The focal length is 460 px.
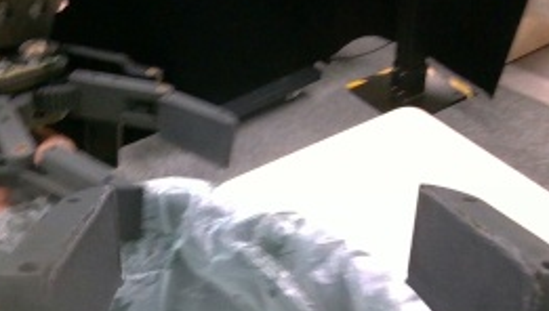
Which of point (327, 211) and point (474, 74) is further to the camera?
point (474, 74)

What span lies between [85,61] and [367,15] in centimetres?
164.4

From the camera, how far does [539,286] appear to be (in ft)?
0.232

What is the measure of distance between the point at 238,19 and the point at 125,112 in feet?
4.311

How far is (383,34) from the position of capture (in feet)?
6.059

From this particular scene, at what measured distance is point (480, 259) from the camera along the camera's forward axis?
0.083 metres

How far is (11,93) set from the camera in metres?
0.189

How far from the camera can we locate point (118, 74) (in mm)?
221

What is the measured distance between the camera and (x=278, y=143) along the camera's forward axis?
5.373ft

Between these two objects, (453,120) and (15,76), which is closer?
(15,76)

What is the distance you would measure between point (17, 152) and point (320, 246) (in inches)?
4.21

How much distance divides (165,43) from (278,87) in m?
0.494

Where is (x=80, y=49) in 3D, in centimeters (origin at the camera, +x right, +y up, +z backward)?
(-9.8, 5.4, -22.5)

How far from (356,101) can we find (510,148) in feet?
1.751

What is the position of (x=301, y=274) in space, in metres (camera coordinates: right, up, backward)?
(0.008, -0.038, -0.144)

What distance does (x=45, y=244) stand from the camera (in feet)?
0.231

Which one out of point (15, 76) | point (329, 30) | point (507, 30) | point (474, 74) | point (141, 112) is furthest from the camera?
point (329, 30)

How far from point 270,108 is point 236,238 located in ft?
5.472

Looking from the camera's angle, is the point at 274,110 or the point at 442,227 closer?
the point at 442,227

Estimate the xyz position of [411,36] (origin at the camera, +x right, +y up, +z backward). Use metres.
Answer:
(0.457, 0.401, -1.635)

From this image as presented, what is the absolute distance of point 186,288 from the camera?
0.155m

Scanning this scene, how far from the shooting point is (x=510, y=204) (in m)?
0.500

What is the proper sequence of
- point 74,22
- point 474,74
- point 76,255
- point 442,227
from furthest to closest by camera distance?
point 474,74 > point 74,22 > point 442,227 > point 76,255
